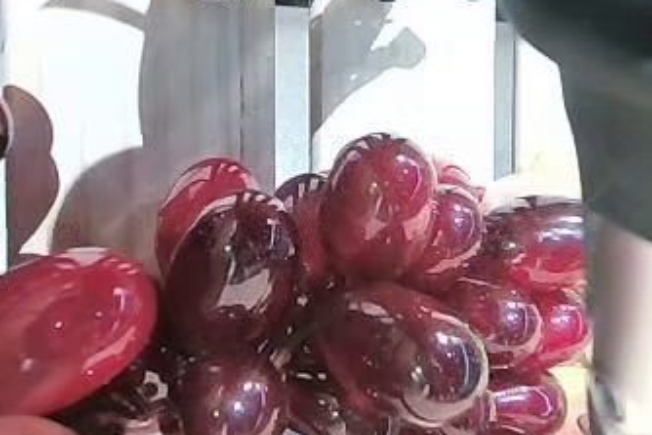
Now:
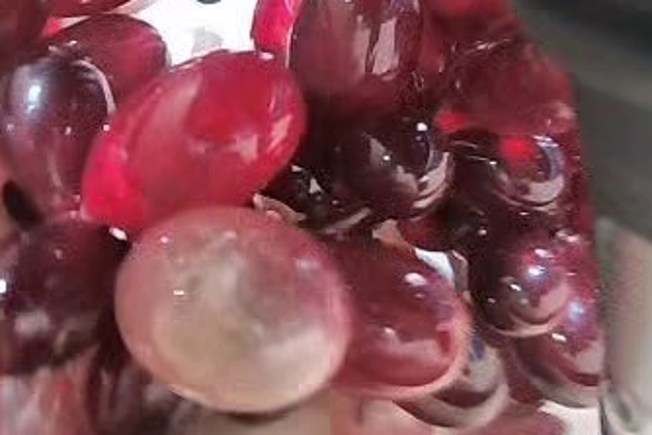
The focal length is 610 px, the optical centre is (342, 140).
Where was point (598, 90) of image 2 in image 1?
on the gripper
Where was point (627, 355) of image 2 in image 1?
on the gripper
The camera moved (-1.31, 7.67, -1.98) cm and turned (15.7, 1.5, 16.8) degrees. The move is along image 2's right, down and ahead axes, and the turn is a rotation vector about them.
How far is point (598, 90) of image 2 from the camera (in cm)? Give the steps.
Match in image 1: it moves with the camera, so can't triangulate
Estimated depth ≈ 6.0 cm
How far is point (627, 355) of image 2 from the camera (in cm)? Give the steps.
Match in image 1: it moves with the camera, so can't triangulate
Estimated depth ≈ 7.2 cm
